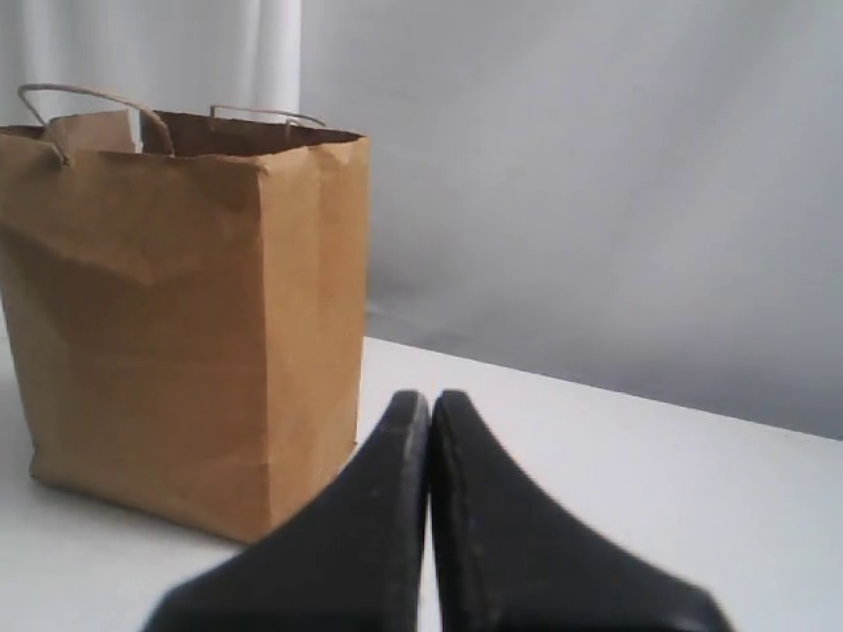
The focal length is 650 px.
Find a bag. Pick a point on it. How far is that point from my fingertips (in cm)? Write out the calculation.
Where the fingertips would meet: at (428, 472), depth ~ 12.0 cm
Bag: at (186, 291), depth ~ 39.9 cm
Ahead = object depth - fingertip depth = 39.9 - 12.0 = 27.9 cm
Right of the fingertips ~ -14.5 cm
Down from the fingertips ~ -3.3 cm
Total distance = sqrt(ahead**2 + right**2 + down**2) = sqrt(27.9**2 + (-14.5)**2 + (-3.3)**2) = 31.6 cm
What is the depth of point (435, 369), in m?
0.750
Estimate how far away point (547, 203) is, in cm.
80.6
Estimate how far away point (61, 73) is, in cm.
94.8
